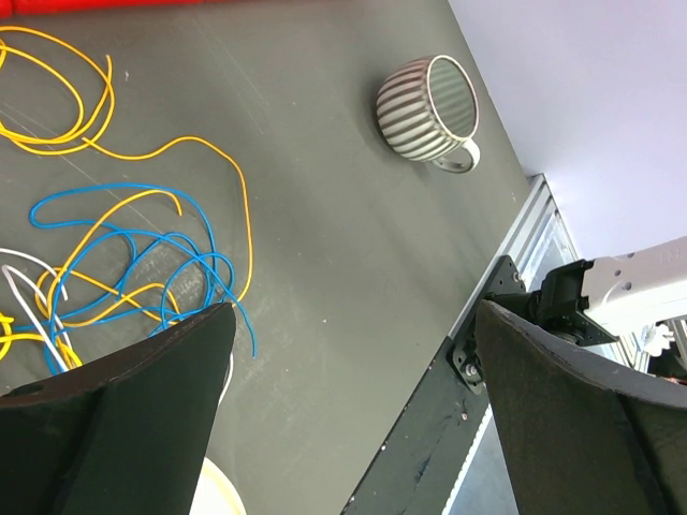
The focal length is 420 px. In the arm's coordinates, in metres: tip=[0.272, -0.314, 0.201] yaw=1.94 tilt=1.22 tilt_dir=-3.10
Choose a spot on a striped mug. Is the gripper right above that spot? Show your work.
Striped mug: pixel (427, 113)
Going straight down, the gripper lands at: (176, 332)
Gap right in the picture: about 0.187 m
Gap up in the picture: about 0.208 m
Picture right, in the arm's axes = (cos(yaw), sin(yaw)) = (cos(1.94), sin(1.94)) = (-0.361, 0.933)
Picture up, in the arm's axes = (-sin(yaw), cos(yaw)) = (-0.933, -0.361)
Move = gap right * picture right + gap up * picture up = 0.187 * (-0.361, 0.933) + 0.208 * (-0.933, -0.361) = (-0.262, 0.099) m
Goal = tip + move = (0.272, -0.314) + (-0.262, 0.099) = (0.010, -0.215) m
Length of the move = sqrt((-0.262)^2 + 0.099^2) = 0.280 m
Lined up (within 0.02 m)? 0.280 >= 0.02, so no
